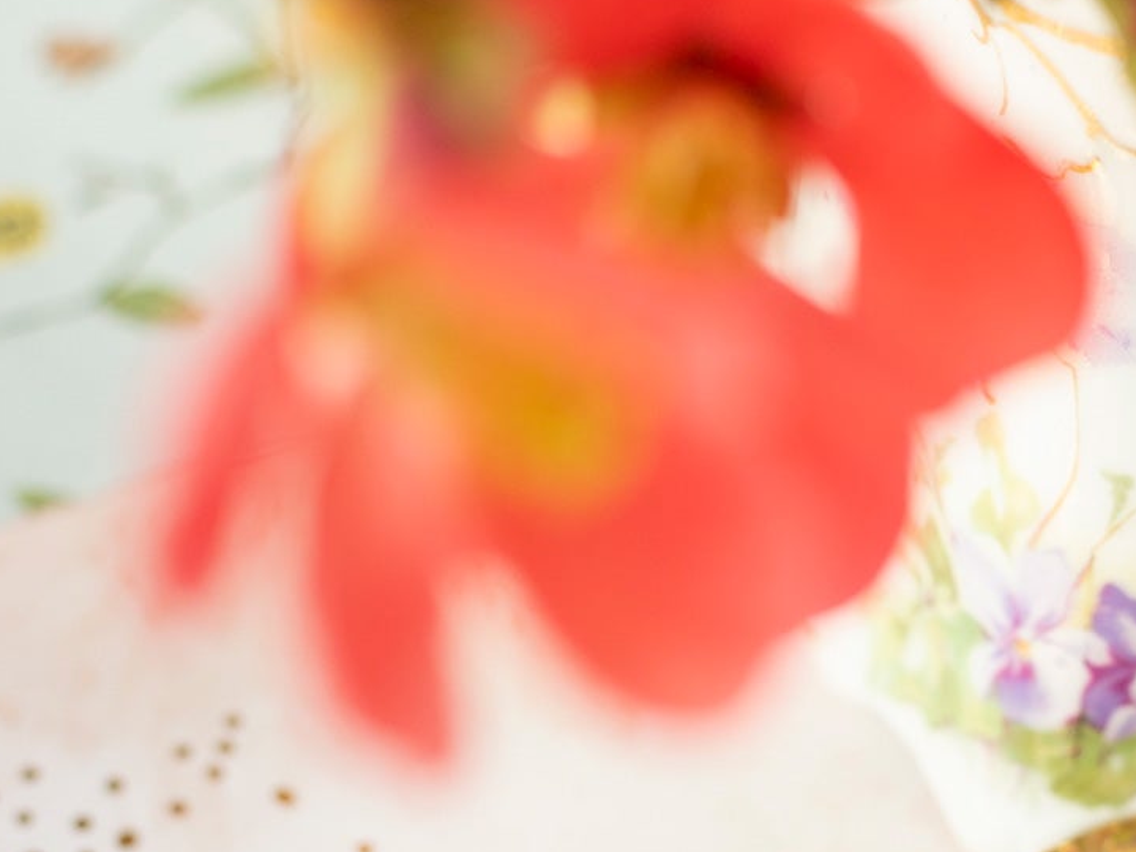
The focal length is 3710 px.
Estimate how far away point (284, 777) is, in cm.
33.7
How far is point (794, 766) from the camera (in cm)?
34.0
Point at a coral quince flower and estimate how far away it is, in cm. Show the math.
Location: (624, 335)
Edges: (171, 579), (950, 108)
Apparent span = √((950 - 171)² + (579 - 108)²) = 910 px
Real span ≈ 4.2 cm
Depth = focal length × real span / apparent span = 3710 × 4.2 / 910 = 17.1 cm
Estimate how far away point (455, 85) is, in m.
0.172
